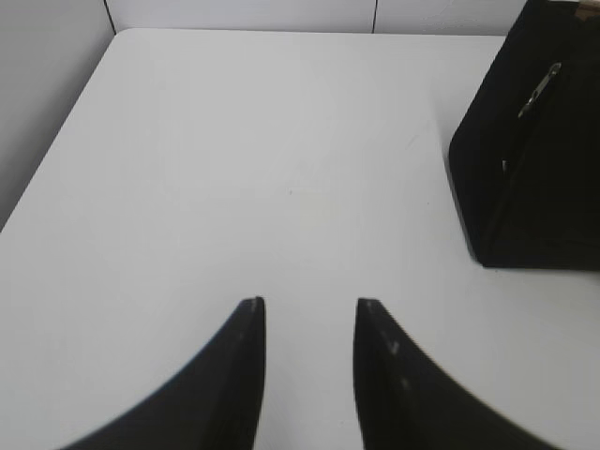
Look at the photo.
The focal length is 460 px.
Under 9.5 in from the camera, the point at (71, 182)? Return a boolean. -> False
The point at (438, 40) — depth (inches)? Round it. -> 26 in or so.
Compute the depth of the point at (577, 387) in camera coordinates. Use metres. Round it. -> Maybe 0.33 m.
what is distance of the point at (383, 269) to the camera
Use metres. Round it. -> The depth is 0.39 m.
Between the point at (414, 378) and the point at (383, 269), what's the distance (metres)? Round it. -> Roughly 0.32 m.
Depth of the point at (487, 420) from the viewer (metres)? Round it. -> 0.07 m from the camera.
